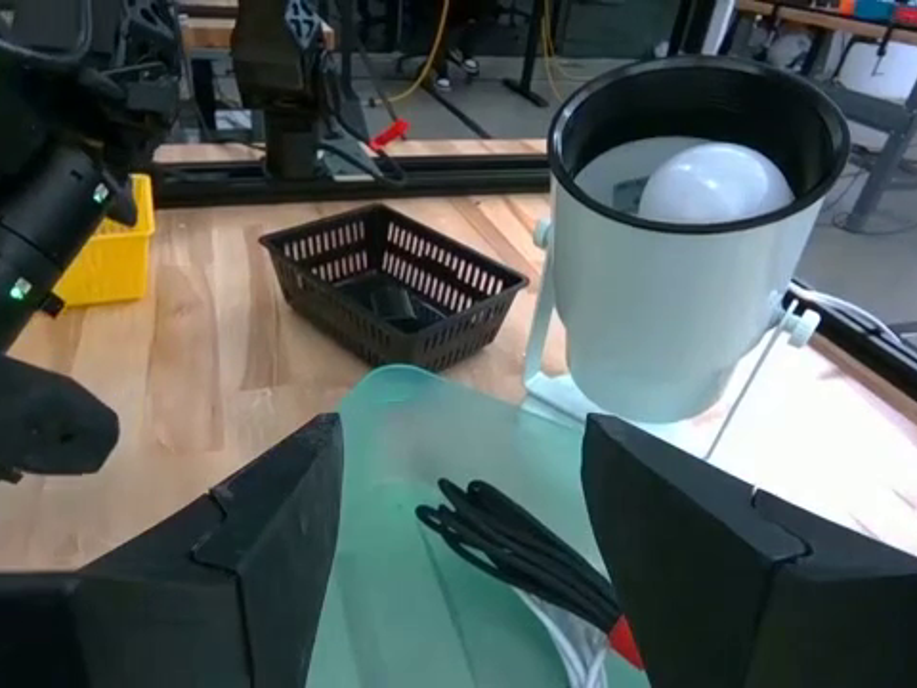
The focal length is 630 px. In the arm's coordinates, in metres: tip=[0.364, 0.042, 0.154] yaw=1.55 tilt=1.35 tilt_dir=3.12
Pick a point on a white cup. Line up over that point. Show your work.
White cup: pixel (686, 228)
Where the gripper would land: below the image
Offset right in the image ≈ 0.083 m
Offset up in the image ≈ 0.119 m
Image right, in the arm's axes = (cos(yaw), sin(yaw)) = (cos(1.55), sin(1.55)) = (0.021, 1.000)
Image up, in the arm's axes = (-sin(yaw), cos(yaw)) = (-1.000, 0.021)
Move = offset right × image right + offset up × image up = 0.083 × (0.021, 1.000) + 0.119 × (-1.000, 0.021) = (-0.117, 0.085) m
New position = tip + move = (0.364, 0.042) + (-0.117, 0.085) = (0.247, 0.127) m
Length of the move = √((-0.117)² + 0.085²) = 0.145 m
Lined up before moving (within 0.02 m)? 0.145 ≥ 0.02, so no
